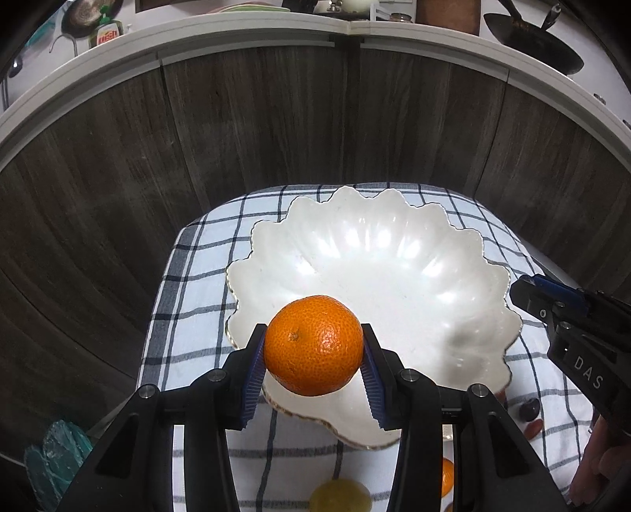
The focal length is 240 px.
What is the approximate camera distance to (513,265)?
292 mm

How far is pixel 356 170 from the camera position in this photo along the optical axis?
2.217 ft

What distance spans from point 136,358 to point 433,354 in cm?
62.5

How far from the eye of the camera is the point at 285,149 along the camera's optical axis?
0.512m

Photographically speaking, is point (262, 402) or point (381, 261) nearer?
point (262, 402)

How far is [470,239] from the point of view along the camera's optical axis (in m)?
0.250

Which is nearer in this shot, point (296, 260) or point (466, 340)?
point (466, 340)

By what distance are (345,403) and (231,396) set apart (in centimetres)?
14.6

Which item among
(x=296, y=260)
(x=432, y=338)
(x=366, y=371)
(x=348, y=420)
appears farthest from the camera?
(x=296, y=260)

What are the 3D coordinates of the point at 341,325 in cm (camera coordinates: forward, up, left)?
(9.5, -2.8, -1.1)

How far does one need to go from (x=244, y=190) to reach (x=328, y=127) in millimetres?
278

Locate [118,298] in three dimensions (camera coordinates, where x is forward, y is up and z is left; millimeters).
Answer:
(353, -78, 386)

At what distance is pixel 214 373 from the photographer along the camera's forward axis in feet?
0.233

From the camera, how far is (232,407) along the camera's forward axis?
0.197 feet

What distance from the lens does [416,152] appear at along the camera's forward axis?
0.509m

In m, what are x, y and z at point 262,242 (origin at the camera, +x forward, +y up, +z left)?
(0.251, 0.014, 0.055)

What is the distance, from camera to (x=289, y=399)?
0.143 meters

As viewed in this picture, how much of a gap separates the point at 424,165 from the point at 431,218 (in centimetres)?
30.8

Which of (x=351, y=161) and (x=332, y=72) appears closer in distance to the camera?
(x=332, y=72)

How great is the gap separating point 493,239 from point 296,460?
1.374ft

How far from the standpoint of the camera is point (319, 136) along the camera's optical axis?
0.566 meters

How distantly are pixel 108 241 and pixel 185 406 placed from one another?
39.7 cm

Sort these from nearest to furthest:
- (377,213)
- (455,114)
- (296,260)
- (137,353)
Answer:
(296,260) < (377,213) < (455,114) < (137,353)
